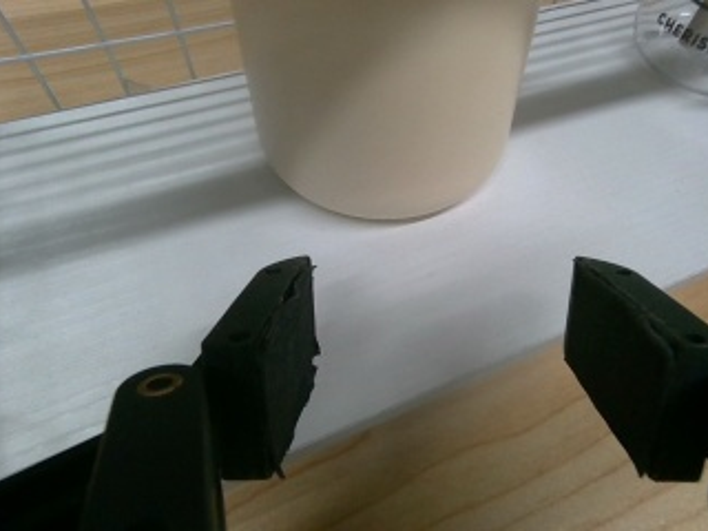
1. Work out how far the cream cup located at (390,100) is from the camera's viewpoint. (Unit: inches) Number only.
4.6
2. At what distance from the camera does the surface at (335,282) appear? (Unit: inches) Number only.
5.7
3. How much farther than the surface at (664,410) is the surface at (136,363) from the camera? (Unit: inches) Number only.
2.6
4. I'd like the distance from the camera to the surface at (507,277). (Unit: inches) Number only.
5.6
